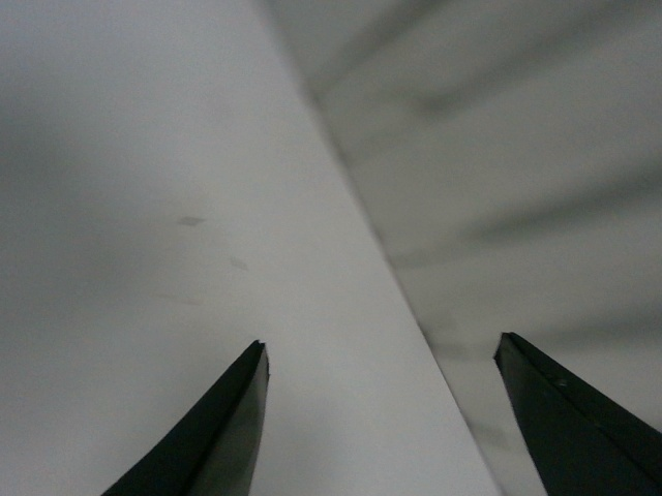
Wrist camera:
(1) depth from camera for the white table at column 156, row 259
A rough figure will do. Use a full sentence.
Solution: From where the picture was taken, the white table at column 156, row 259 is about 32cm away.
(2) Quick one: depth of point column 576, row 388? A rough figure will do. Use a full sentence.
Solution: Point column 576, row 388 sits 8cm from the camera.
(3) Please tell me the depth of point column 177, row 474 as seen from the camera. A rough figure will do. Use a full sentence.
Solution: In camera coordinates, point column 177, row 474 has a depth of 6cm.
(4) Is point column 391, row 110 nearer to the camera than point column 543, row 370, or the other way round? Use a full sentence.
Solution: Of the two, point column 543, row 370 and point column 391, row 110, the one nearest the camera is point column 543, row 370.
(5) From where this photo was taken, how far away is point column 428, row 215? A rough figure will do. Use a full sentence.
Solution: The depth at point column 428, row 215 is 45cm.
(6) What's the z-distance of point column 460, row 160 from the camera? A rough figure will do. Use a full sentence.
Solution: Point column 460, row 160 sits 40cm from the camera.
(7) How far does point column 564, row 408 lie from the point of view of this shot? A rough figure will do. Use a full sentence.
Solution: The estimated depth of point column 564, row 408 from the camera is 7cm.
